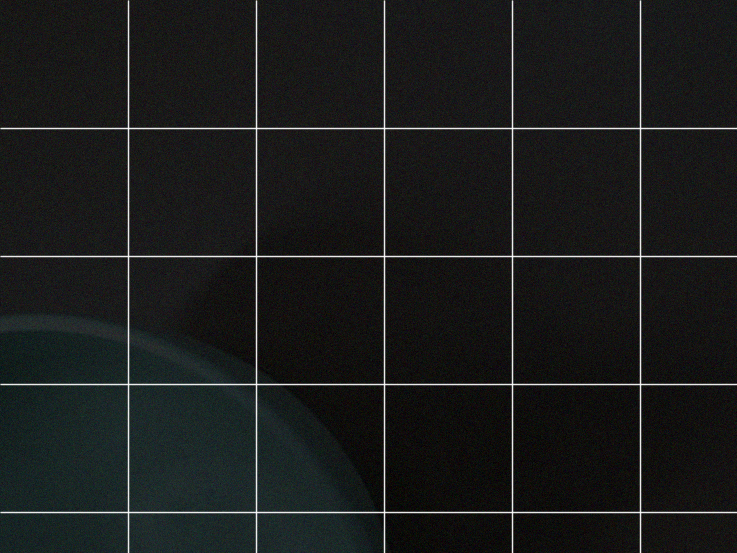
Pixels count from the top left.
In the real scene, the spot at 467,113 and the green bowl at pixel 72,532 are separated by 14.2 centimetres, point to point.
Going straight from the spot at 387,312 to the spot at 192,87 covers 7.9 centimetres.
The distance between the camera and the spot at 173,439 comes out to 18.1 centimetres.
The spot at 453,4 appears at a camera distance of 18.8 centimetres.
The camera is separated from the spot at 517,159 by 18.9 centimetres.
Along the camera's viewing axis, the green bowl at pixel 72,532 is 18.5 centimetres out.
